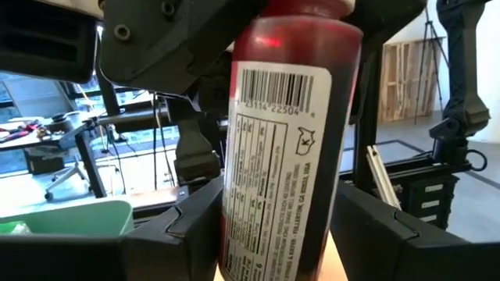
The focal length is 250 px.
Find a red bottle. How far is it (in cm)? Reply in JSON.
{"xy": [295, 53], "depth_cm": 5.7}
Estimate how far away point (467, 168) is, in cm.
60.7
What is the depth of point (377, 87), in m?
0.498
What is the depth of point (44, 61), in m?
0.096
